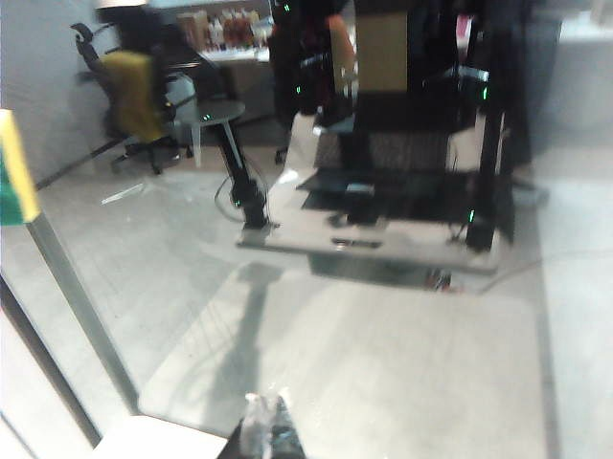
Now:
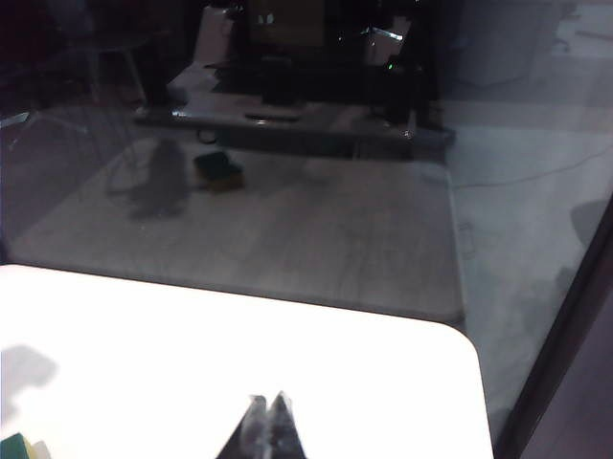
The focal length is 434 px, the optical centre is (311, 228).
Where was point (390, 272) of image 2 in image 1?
out of view
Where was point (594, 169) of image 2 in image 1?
out of view
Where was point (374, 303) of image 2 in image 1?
out of view
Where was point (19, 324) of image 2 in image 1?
out of view
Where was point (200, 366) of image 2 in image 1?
out of view
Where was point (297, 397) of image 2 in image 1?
out of view
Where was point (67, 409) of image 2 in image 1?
out of view
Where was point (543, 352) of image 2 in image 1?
out of view
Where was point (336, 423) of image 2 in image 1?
out of view
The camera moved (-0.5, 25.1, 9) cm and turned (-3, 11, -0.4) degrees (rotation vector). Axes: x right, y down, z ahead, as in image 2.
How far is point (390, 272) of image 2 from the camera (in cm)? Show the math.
Match in image 1: out of view, so can't triangulate
Estimated depth ≈ 56.3 cm
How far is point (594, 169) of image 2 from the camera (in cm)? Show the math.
Match in image 1: out of view, so can't triangulate
Estimated depth ≈ 45.0 cm
